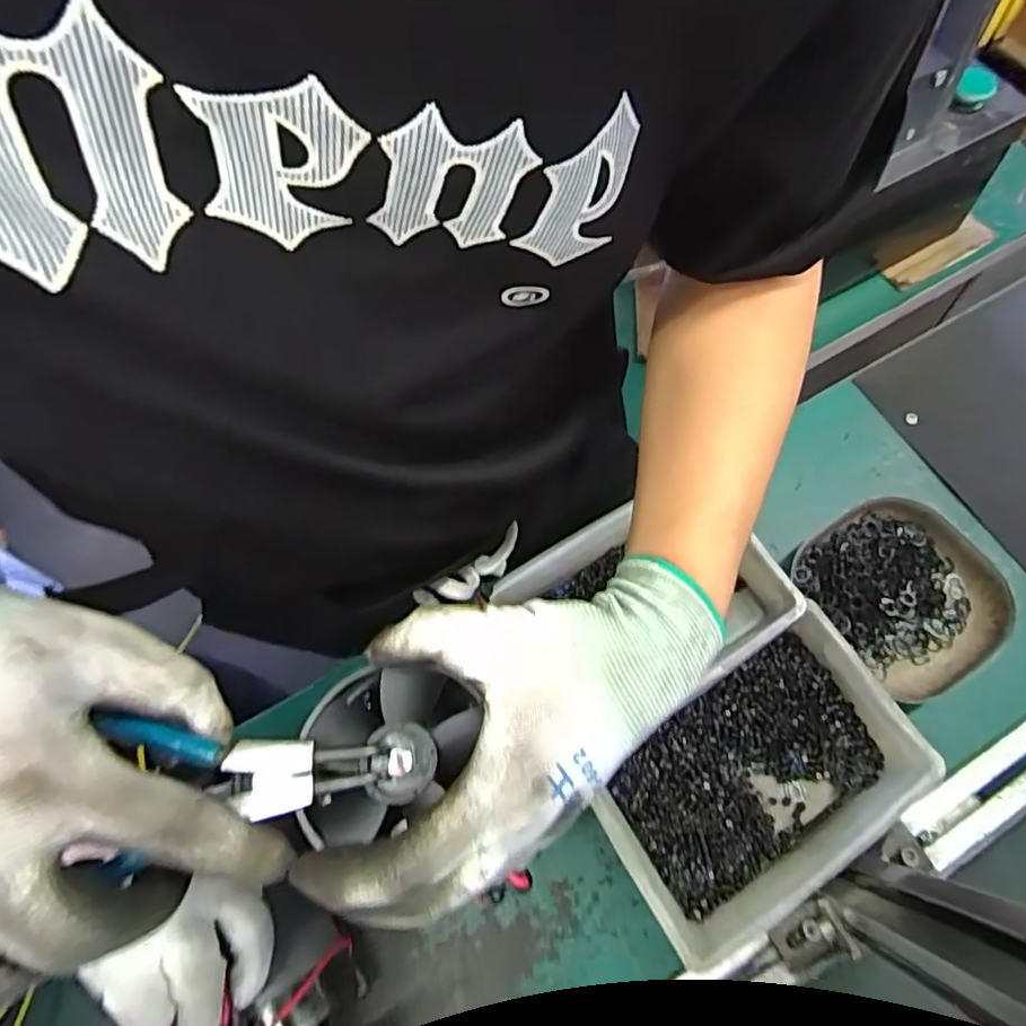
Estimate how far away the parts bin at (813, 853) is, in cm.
43.4
